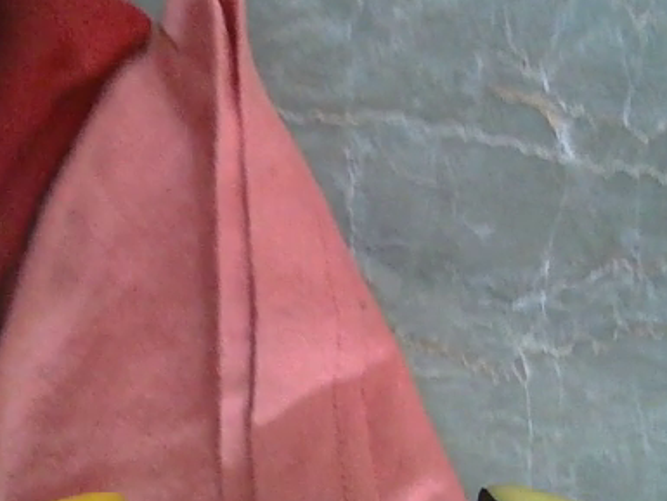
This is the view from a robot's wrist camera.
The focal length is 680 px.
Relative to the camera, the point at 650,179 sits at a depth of 0.147 metres.
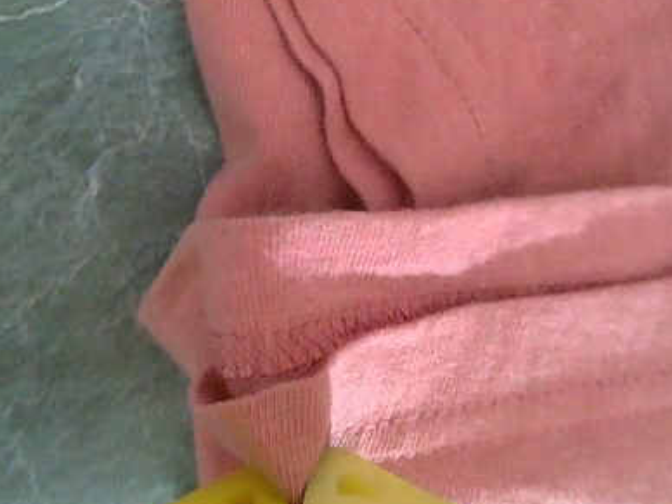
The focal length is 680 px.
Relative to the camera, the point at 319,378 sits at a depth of 0.094 metres.
